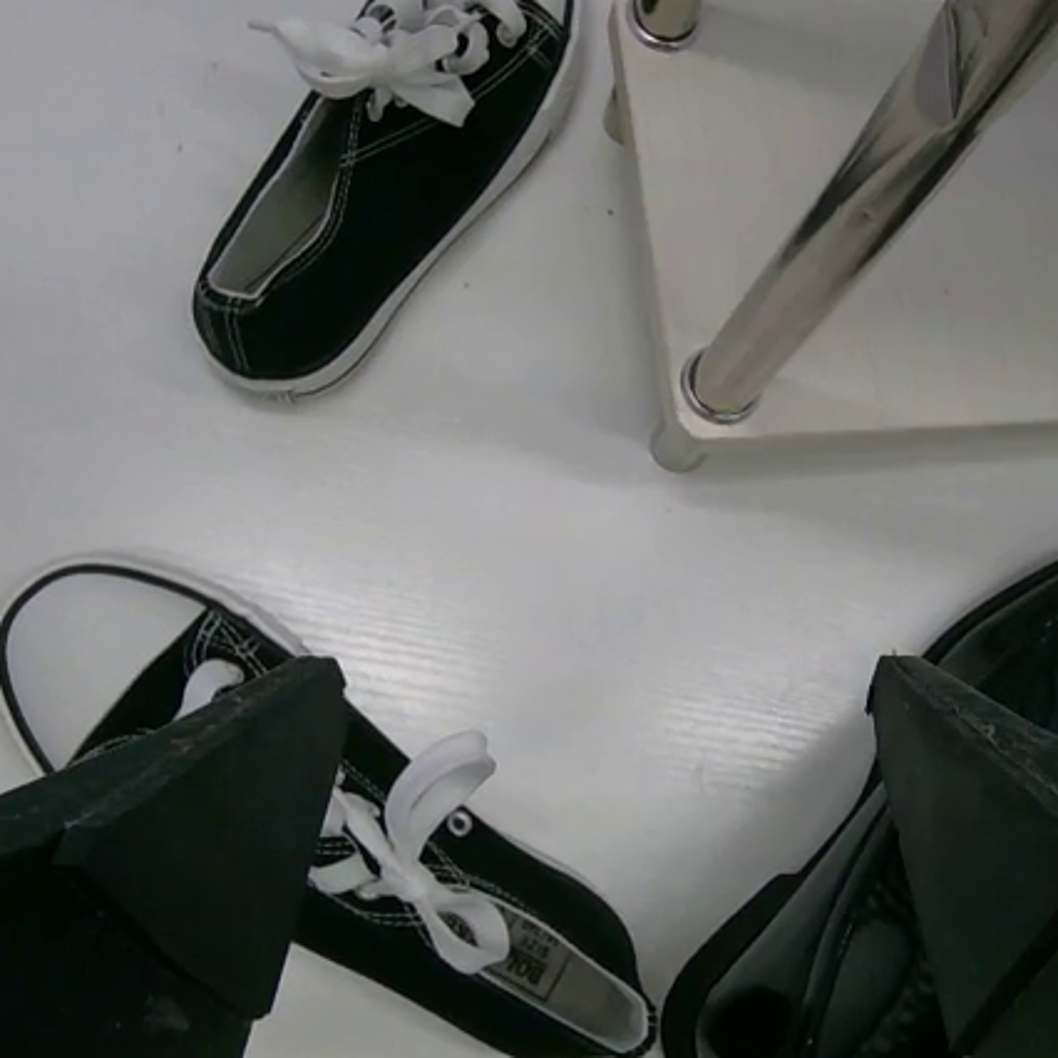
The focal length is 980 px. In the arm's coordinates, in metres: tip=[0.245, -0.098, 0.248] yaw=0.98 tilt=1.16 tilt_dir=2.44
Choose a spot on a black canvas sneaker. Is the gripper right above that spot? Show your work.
Black canvas sneaker: pixel (443, 90)
Spot straight below the gripper: (489, 770)
Gap right in the picture ≈ -0.031 m
Gap up in the picture ≈ 0.245 m
Picture right, in the arm's axes = (cos(yaw), sin(yaw)) = (cos(0.98), sin(0.98)) = (0.557, 0.830)
Picture up, in the arm's axes = (-sin(yaw), cos(yaw)) = (-0.830, 0.557)
Move = gap right * picture right + gap up * picture up = -0.031 * (0.557, 0.830) + 0.245 * (-0.830, 0.557) = (-0.221, 0.111) m
Target = tip + move = (0.245, -0.098) + (-0.221, 0.111) = (0.024, 0.013) m
Length of the move = sqrt((-0.221)^2 + 0.111^2) = 0.247 m
Lined up (within 0.02 m)? 0.247 >= 0.02, so no
